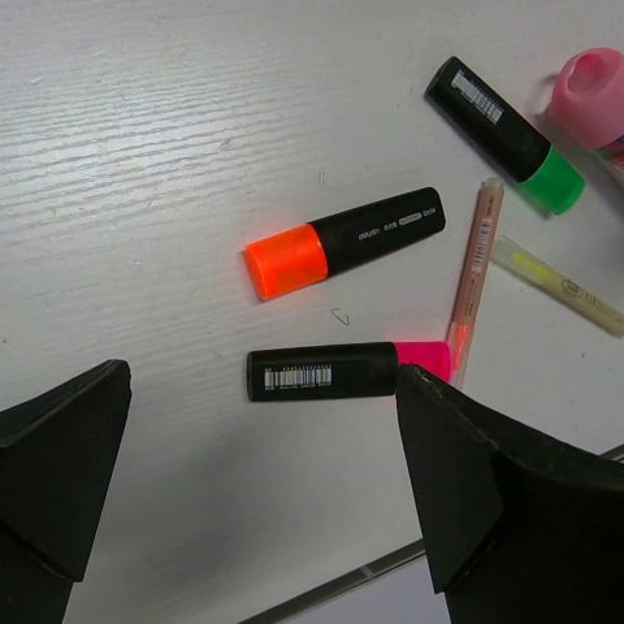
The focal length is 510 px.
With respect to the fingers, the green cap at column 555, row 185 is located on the right.
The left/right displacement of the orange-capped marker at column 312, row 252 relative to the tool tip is two centimetres right.
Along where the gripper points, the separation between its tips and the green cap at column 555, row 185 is fifteen centimetres.
